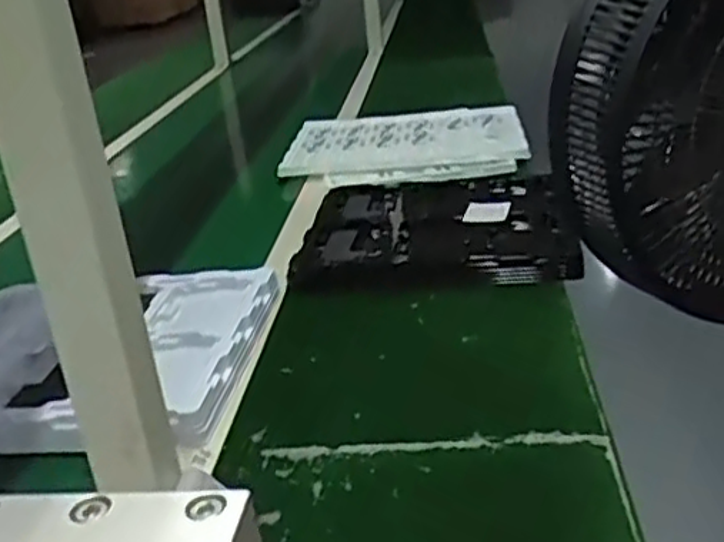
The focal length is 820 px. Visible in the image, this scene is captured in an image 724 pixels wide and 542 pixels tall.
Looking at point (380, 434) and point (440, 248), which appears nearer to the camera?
point (380, 434)

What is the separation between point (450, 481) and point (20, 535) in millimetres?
413

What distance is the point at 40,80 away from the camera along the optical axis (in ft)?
1.373

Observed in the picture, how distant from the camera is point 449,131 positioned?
52.98 inches

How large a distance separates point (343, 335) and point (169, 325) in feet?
0.550

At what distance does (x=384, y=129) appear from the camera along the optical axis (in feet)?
4.530

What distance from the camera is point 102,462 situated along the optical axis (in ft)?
1.632

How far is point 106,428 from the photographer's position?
19.20 inches

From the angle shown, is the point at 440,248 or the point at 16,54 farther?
the point at 440,248

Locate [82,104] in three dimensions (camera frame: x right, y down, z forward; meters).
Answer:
(-0.148, -0.088, 0.440)

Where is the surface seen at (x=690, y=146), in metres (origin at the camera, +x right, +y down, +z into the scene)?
(0.232, -0.088, 0.574)

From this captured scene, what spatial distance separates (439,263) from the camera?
87.5cm

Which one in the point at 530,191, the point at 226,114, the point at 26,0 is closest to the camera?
the point at 26,0

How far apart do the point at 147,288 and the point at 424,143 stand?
581mm

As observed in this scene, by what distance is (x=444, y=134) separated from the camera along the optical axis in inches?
52.52

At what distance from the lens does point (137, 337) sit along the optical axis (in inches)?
19.43

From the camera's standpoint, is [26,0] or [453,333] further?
[453,333]

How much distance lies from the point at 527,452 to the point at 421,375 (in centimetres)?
14.9

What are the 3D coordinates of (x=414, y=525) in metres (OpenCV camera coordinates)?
(0.035, 0.168, 0.541)

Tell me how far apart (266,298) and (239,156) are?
1.693m

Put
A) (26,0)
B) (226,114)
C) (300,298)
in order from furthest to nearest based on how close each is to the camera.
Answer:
(226,114)
(300,298)
(26,0)

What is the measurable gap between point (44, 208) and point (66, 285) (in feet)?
0.144

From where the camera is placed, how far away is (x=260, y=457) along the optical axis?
0.623m
